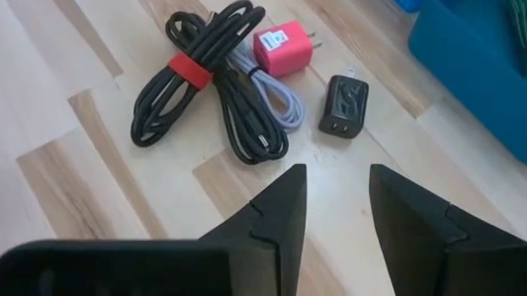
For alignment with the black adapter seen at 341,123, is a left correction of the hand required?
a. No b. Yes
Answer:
a
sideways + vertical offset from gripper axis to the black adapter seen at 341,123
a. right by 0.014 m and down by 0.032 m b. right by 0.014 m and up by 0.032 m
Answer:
a
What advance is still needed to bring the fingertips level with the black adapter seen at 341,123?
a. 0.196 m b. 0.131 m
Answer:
b
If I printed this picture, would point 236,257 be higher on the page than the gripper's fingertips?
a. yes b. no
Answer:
b
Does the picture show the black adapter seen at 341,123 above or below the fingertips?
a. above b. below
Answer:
a
